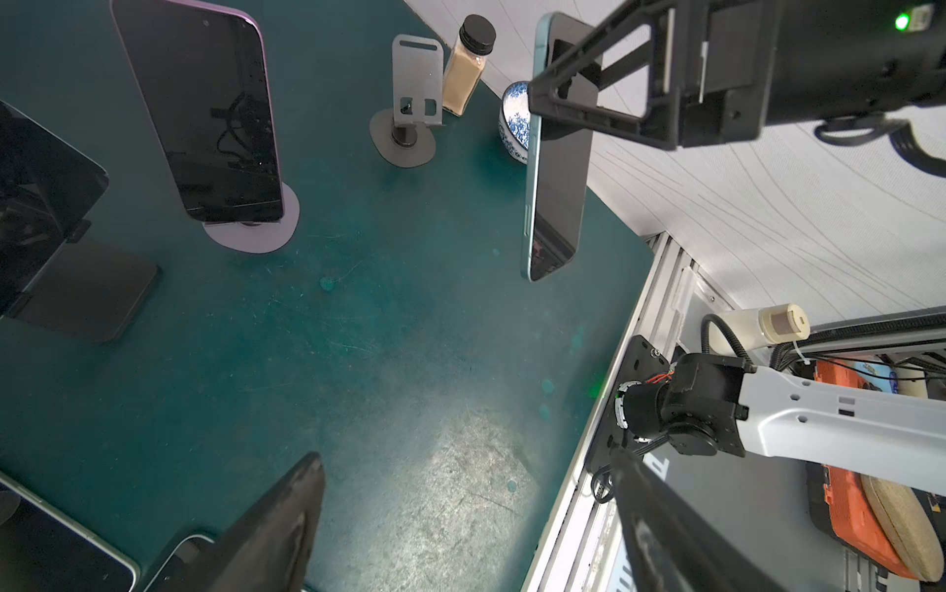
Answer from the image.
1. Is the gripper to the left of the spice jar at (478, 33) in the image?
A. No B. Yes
B. Yes
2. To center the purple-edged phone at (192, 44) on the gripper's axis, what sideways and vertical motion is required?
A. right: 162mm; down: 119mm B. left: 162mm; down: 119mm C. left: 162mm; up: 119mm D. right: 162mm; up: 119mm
C. left: 162mm; up: 119mm
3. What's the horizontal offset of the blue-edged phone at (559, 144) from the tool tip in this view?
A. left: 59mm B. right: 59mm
B. right: 59mm
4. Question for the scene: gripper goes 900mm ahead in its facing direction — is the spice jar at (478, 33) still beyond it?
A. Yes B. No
B. No
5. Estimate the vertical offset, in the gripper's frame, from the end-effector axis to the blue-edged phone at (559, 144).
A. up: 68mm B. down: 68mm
A. up: 68mm
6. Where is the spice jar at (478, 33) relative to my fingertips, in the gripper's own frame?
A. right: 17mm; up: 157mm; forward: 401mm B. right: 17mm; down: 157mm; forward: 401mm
A. right: 17mm; up: 157mm; forward: 401mm
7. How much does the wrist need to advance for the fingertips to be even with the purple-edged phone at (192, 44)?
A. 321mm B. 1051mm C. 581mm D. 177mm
D. 177mm
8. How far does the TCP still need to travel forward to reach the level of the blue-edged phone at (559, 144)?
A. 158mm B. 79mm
A. 158mm
